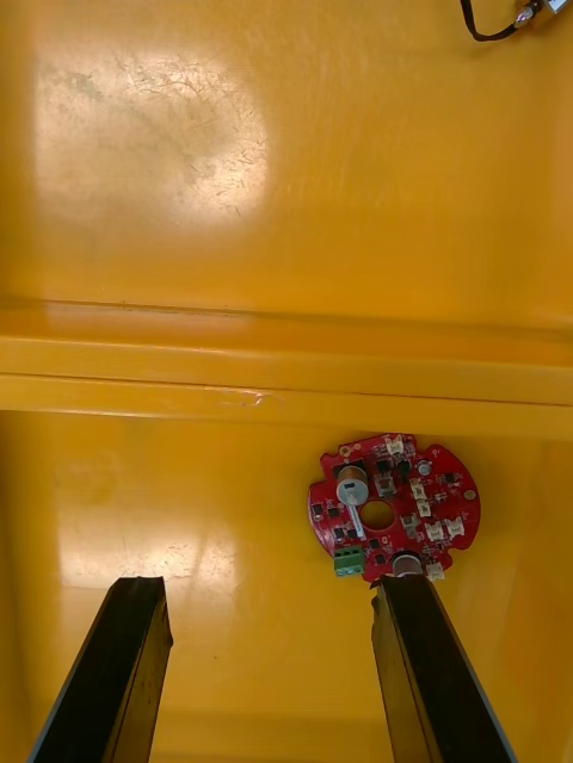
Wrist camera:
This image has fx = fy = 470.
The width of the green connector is 0.6 inches.
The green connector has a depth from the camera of 10.1 inches.
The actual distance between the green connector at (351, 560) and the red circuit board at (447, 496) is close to 2.5 inches.
